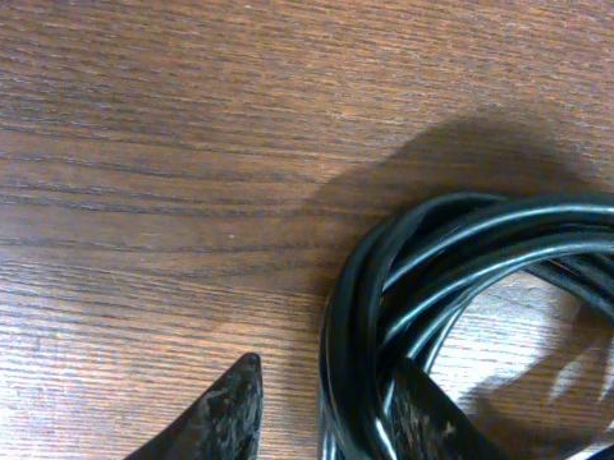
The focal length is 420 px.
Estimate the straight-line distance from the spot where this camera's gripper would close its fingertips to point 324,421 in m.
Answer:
0.026

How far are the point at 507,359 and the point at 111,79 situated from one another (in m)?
0.137

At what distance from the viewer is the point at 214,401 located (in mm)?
70

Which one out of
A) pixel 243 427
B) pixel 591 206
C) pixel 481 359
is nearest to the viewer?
pixel 243 427

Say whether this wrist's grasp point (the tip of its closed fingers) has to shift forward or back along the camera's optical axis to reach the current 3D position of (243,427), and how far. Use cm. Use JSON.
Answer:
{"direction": "back", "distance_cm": 2.2}

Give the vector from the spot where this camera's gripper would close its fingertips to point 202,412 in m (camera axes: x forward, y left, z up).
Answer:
(-0.028, 0.022, 0.005)

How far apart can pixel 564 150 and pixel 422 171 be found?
4.4cm

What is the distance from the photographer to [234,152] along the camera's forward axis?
112 mm

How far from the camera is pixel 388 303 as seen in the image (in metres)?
0.107

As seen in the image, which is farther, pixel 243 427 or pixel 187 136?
pixel 187 136

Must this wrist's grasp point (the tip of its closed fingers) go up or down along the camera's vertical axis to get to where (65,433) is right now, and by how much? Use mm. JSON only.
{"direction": "down", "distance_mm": 22}

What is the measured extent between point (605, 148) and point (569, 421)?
0.087 meters

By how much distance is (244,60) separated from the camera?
0.360 ft

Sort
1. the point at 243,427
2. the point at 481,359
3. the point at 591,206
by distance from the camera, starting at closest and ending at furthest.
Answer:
the point at 243,427, the point at 591,206, the point at 481,359

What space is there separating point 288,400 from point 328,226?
0.171 ft

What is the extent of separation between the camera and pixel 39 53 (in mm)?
107

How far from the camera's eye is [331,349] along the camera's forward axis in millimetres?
99

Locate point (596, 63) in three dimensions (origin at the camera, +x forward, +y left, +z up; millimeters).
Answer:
(115, -85, 49)

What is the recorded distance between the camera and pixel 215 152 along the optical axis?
11.2 cm

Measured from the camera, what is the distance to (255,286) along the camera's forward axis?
0.383 feet

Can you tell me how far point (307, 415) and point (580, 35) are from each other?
13.6 cm

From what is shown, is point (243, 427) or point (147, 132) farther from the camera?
point (147, 132)

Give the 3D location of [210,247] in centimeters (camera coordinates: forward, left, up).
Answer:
(11.5, 2.6, -0.5)

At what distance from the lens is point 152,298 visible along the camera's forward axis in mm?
115

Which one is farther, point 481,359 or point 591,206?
point 481,359

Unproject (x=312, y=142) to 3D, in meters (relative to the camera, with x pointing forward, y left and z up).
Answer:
(0.113, -0.002, 0.024)

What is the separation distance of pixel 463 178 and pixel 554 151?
2.9cm
